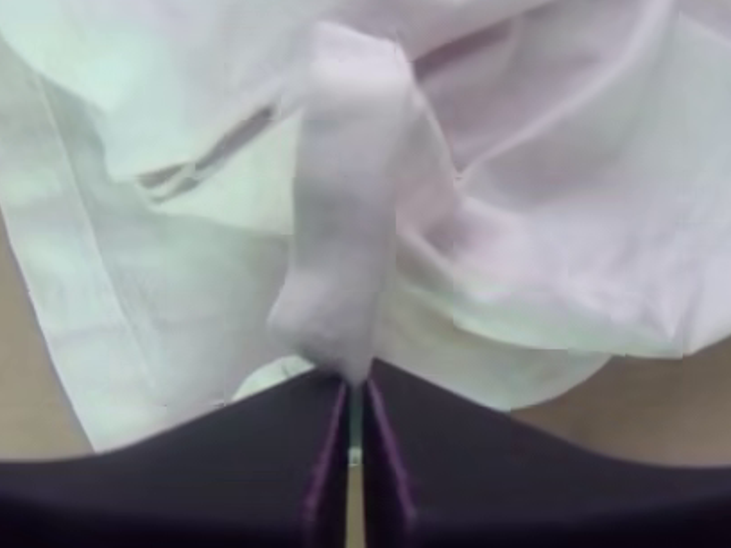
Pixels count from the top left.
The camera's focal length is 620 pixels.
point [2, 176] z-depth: 7.3 inches
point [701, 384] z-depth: 9.8 inches
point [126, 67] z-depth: 6.6 inches
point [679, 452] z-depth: 9.4 inches
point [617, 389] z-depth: 9.3 inches
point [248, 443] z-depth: 2.6 inches
